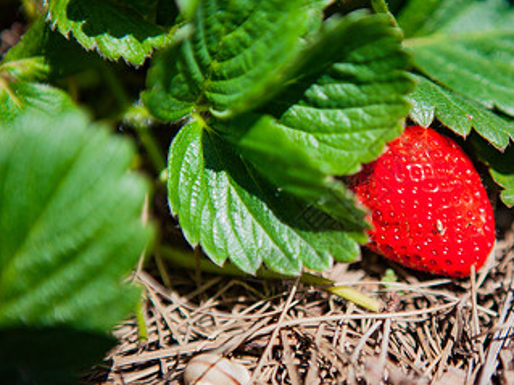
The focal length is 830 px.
Input: what depth is the ripe red strawberry seen at [427, 205] at
A: 18.0 cm
B: 2.2 cm
C: 8.9 cm
D: 4.4 cm
Output: A
Input: How far back from pixel [16, 290] is the plant stem seen at [268, 276] along the optical axis?
A: 14.2 cm
B: 23.5 cm
C: 5.2 cm
D: 8.6 cm
Output: C
Input: What's the camera's distance to pixel [197, 58]?
A: 8.4 cm
B: 16.2 cm
Output: B
Input: Tell me the distance between the ripe red strawberry seen at [427, 205] and pixel [197, 58].
A: 14.6 cm
B: 3.6 cm
C: 9.2 cm
D: 5.7 cm
Output: D
Input: Could you estimate how far pixel [171, 380] is from the camera?
A: 4.4 cm
B: 17.8 cm
C: 8.9 cm
Output: B
Input: Depth to the green leaf seen at [247, 210], please.
A: 17.2 cm
B: 37.0 cm
C: 8.0 cm
Output: A
